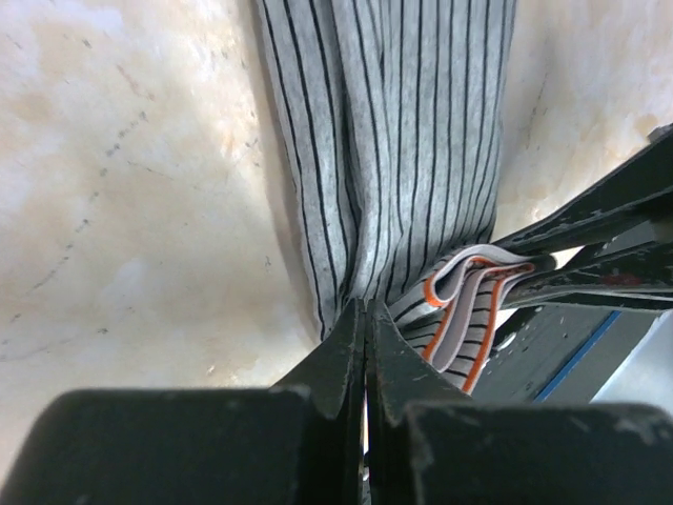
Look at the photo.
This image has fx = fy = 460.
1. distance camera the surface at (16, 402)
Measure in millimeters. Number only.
117
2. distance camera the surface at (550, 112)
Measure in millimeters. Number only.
198
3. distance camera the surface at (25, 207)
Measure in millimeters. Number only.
106
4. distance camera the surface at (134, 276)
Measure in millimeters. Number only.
123
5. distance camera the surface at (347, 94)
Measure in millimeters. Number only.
137
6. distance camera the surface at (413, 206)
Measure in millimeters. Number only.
161
